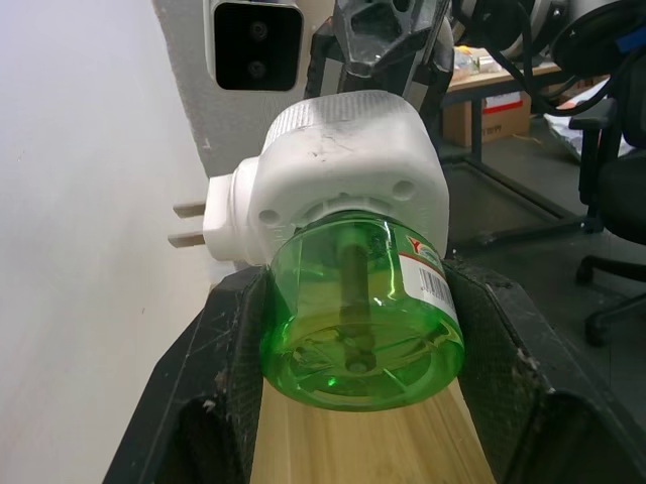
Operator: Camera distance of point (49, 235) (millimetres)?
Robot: 255 mm
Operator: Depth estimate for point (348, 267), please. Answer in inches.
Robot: 3.1 in
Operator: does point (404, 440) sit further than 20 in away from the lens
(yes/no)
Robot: no
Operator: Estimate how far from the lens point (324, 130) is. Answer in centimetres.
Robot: 10.4 cm
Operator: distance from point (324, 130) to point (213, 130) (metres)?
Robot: 0.509 m
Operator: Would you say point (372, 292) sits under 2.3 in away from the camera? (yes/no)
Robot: no
